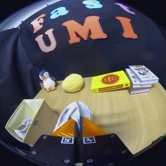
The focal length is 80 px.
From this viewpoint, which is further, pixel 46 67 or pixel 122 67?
pixel 46 67

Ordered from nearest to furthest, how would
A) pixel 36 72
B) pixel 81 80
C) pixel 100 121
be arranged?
pixel 100 121, pixel 81 80, pixel 36 72

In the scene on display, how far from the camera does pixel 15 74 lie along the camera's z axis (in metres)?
0.708

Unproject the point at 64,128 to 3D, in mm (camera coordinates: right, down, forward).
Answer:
(-26, 77, 91)

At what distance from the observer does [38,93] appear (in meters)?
0.688

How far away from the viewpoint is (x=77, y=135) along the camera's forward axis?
0.253ft

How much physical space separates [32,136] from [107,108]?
1.258 ft

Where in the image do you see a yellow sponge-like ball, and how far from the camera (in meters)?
[72, 83], 0.531 meters

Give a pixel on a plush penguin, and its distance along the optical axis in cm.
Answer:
(47, 80), 64.3 cm

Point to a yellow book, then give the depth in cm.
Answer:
[110, 81], 48.7 cm

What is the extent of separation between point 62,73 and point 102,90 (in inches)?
23.11

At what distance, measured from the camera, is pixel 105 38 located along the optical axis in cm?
51.8

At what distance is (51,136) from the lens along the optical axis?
60 millimetres

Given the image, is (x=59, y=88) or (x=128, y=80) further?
(x=59, y=88)

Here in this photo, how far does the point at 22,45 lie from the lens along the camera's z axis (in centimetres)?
70.7

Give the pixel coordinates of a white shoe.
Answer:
[75,111]

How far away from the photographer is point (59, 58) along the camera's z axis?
0.762 metres

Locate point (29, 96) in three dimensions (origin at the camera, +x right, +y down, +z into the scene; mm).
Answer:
(-796, 218, 921)

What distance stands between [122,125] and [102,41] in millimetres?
688

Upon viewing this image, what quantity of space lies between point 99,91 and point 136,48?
561mm

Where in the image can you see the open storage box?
(43, 115)

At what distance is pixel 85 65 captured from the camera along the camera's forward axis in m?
0.745
